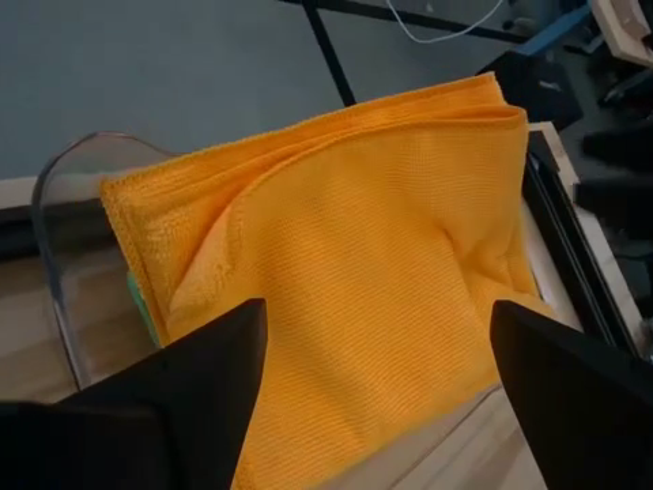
range to point 82,187:
8.7 inches.
distance camera to point 346,226:
7.9 inches.
point 559,283 vs point 495,347 depth delta:
16.5 inches.
point 346,226 to point 559,283 straight line:
16.9 inches.
farther item, point 238,263 vs point 182,448:
Point 238,263.
camera-to-point 290,387 distance:
7.4 inches.
